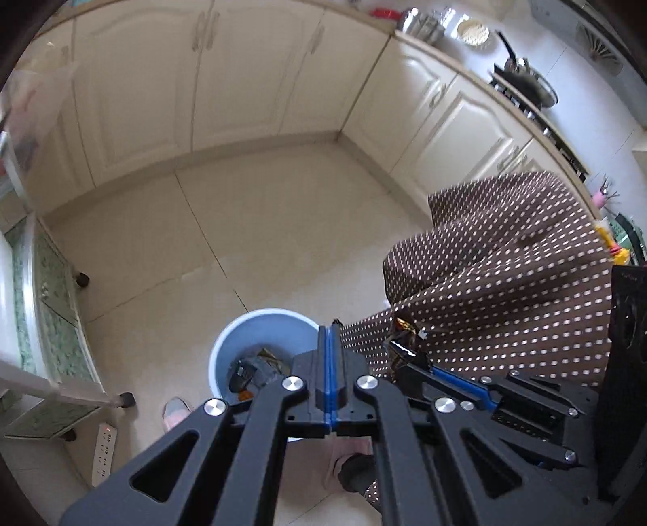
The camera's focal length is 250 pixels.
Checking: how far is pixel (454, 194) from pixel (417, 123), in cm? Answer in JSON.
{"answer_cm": 75.4}
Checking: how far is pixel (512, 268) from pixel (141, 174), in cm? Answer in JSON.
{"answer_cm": 111.7}
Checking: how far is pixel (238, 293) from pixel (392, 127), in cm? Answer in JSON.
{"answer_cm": 105.3}
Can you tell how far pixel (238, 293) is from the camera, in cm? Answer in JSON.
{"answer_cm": 72.1}
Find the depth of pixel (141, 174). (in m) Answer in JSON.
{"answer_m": 0.724}
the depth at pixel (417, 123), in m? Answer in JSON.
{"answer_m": 0.965}
